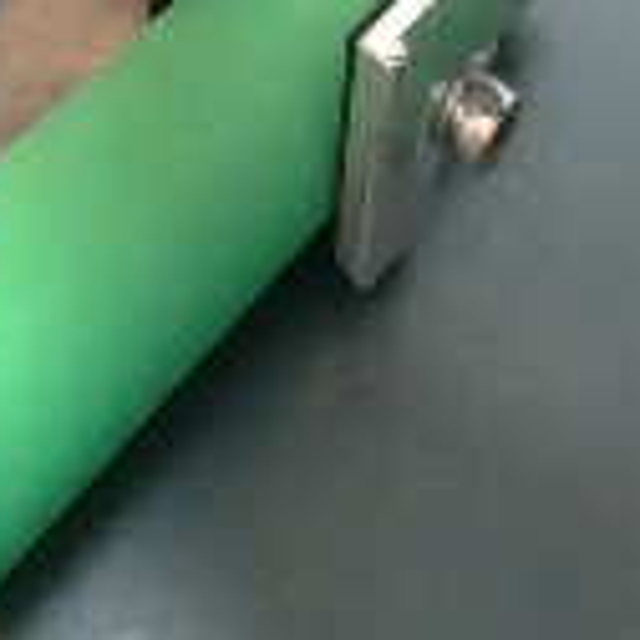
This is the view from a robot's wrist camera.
Prompt: For this image, determine the depth of the point at (388, 525). Tell me briefly.
Response: Close to 0.131 m.

Prompt: How much further from the lens than the point at (368, 637) is the point at (530, 27)? Tell me briefly.
Response: Roughly 0.053 m farther from the camera.

Prompt: Please estimate how far the point at (388, 469) lies from the point at (373, 474). Tell me briefly.
Response: Close to 0.003 m.

Prompt: Give me the range from the camera to the point at (124, 195). Answer in a sentence.
Response: The camera is 0.121 m from the point at (124, 195).

Prompt: How far is the point at (373, 474) from me, looking through this camera? Tell me briefly.
Response: Around 0.134 m.

